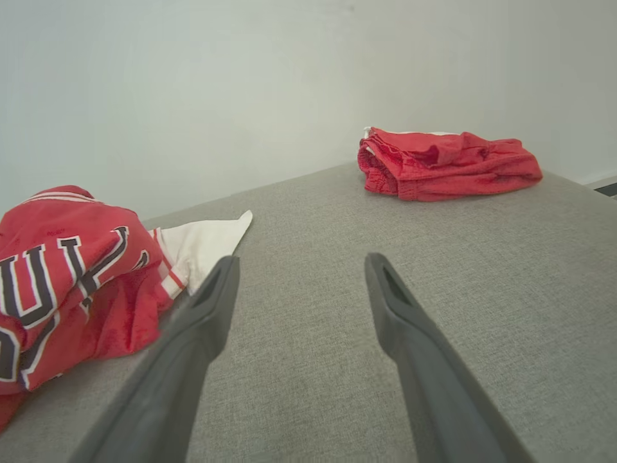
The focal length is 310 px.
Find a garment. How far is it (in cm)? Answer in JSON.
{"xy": [420, 166], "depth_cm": 30.5}
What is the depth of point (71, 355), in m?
0.197
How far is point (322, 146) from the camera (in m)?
0.627
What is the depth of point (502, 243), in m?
0.250
